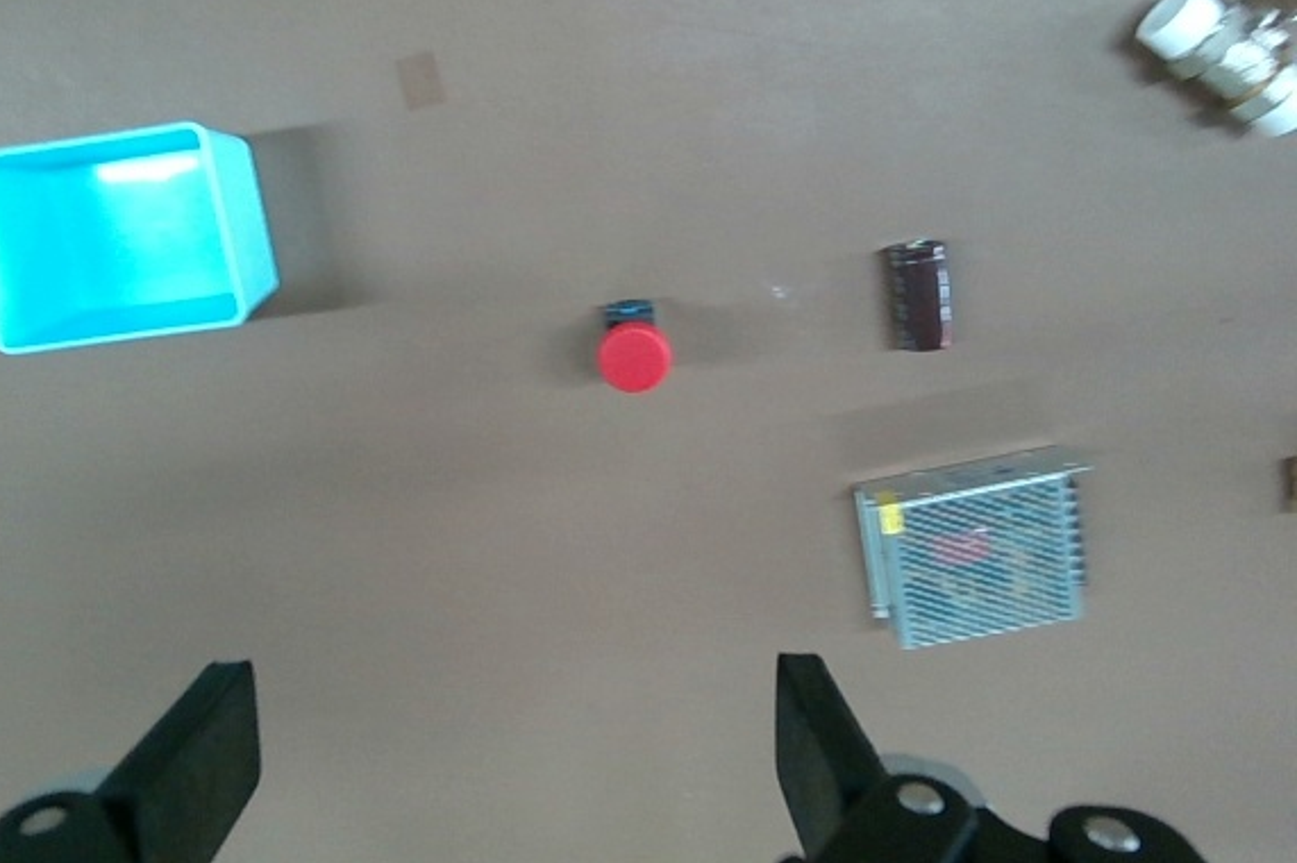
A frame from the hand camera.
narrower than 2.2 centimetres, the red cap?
No

